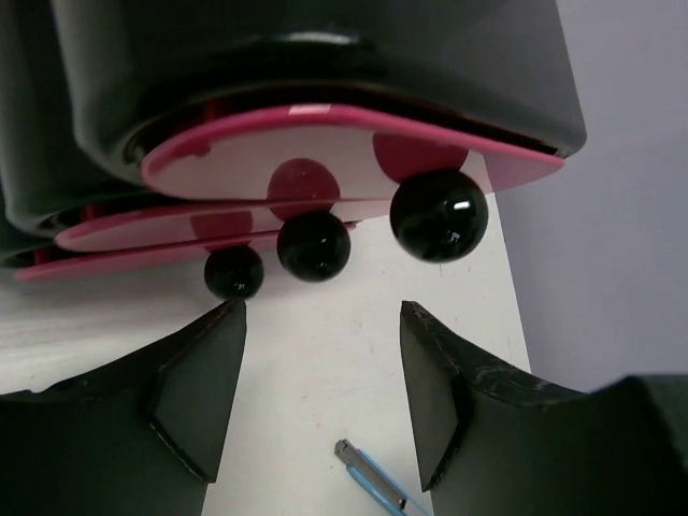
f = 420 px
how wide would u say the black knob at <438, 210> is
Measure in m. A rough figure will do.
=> 0.03 meters
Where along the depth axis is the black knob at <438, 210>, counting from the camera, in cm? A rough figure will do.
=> 12 centimeters
